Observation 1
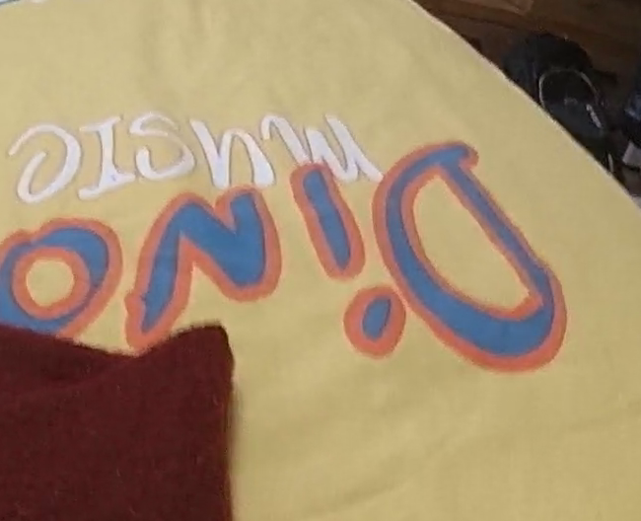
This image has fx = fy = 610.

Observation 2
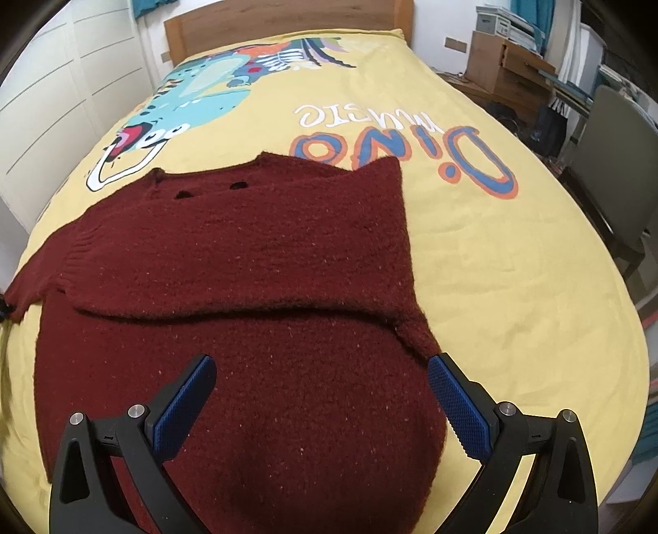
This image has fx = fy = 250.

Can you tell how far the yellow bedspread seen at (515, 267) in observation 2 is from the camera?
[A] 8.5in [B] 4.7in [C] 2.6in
A

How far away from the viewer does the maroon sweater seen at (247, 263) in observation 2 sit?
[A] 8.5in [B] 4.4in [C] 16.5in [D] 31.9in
A

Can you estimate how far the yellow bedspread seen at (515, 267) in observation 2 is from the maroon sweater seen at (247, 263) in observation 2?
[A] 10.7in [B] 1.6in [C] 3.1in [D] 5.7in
A

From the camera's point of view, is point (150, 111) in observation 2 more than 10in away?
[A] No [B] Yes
B

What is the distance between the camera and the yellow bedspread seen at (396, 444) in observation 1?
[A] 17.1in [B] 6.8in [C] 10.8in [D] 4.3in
C

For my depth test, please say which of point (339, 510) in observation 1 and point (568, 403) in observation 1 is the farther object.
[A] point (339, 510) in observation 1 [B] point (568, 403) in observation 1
B

